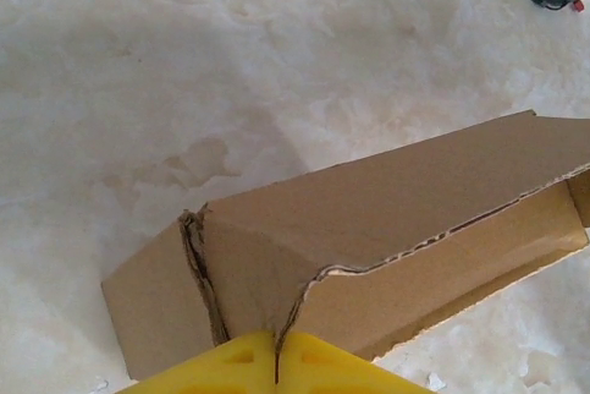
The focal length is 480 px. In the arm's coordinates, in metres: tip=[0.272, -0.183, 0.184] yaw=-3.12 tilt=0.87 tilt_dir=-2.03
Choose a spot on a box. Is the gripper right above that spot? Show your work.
Box: pixel (379, 228)
Where the gripper would land: (119, 338)
Offset right in the picture ≈ 0.018 m
Offset up in the picture ≈ 0.026 m
Picture right, in the arm's axes = (cos(yaw), sin(yaw)) = (cos(-3.12), sin(-3.12)) = (-1.000, -0.022)
Picture up, in the arm's axes = (-sin(yaw), cos(yaw)) = (0.022, -1.000)
Move = offset right · picture right + offset up · picture up = 0.018 · (-1.000, -0.022) + 0.026 · (0.022, -1.000) = (-0.017, -0.026) m
New position = tip + move = (0.272, -0.183) + (-0.017, -0.026) = (0.255, -0.209) m
Distance to move = √((-0.017)² + (-0.026)²) = 0.031 m
Lined up (within 0.02 m)? 0.031 ≥ 0.02, so no
